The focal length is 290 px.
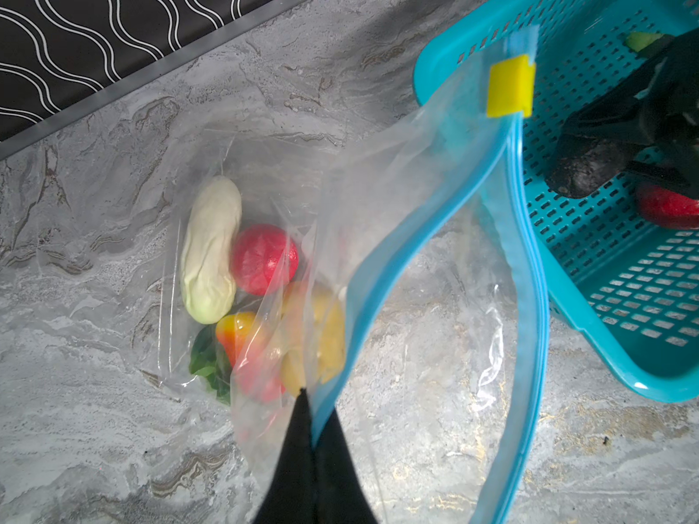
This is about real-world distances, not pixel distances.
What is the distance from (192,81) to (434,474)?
450mm

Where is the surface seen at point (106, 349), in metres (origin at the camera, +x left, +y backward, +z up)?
(0.250, -0.279, -0.084)

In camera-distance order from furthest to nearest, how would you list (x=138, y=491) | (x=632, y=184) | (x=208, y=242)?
(x=632, y=184) > (x=138, y=491) > (x=208, y=242)

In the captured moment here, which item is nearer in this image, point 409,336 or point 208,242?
point 208,242

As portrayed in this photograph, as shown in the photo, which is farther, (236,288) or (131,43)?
(131,43)

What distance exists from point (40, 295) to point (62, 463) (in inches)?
6.24

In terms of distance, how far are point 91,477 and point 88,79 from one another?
0.402m

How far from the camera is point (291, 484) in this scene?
2.50 inches

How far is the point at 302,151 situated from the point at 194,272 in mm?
158

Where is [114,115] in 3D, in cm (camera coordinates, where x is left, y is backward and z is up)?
(26.5, -29.4, 15.4)

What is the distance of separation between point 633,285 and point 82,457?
530 mm

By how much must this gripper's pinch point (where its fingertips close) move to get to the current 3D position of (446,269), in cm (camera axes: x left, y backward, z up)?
(-10.6, -20.8, 4.0)

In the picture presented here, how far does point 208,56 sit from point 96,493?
0.437 meters

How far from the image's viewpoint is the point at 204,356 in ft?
0.906

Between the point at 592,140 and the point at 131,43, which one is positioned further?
the point at 131,43

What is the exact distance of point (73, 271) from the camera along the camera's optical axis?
282mm

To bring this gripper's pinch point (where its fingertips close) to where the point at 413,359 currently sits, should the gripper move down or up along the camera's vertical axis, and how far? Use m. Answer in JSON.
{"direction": "down", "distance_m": 0.041}

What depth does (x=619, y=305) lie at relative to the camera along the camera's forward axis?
0.271m

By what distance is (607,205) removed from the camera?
31.5 centimetres

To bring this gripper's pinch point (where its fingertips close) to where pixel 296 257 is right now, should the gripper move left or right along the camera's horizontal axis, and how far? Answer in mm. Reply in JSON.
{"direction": "left", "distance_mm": 41}

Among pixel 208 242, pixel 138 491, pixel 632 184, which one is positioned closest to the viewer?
pixel 208 242

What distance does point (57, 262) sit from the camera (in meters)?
0.281

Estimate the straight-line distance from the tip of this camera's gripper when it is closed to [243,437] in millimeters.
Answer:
235

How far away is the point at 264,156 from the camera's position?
0.988 feet

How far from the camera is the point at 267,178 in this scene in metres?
0.300

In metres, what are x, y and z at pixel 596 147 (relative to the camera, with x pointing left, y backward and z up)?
(-0.203, -0.262, 0.090)

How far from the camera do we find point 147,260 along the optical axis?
28.7 centimetres
